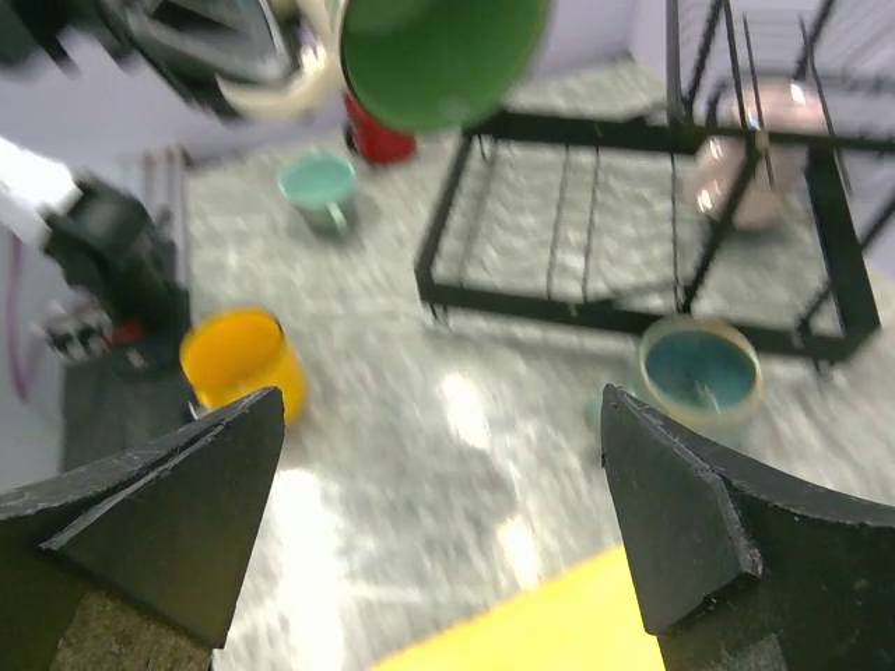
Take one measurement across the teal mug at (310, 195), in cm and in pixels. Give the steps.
True size ≈ 8.5 cm
Edges: (283, 195), (354, 195)
Size in the image = 354 − 283 = 71 px
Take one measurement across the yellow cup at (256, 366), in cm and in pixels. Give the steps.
True size ≈ 8.3 cm
Edges: (198, 396), (292, 349)
Size in the image = √((292 − 198)² + (396 − 349)²) = 105 px
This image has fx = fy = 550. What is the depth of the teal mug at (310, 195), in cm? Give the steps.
Depth = focal length × true size / size in the image = 550 × 8.5 / 71 = 65.8 cm
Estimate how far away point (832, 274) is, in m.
0.54
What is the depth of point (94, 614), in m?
0.07
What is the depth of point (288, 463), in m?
0.49
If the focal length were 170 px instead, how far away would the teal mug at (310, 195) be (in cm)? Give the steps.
Depth = focal length × true size / size in the image = 170 × 8.5 / 71 = 20.4 cm
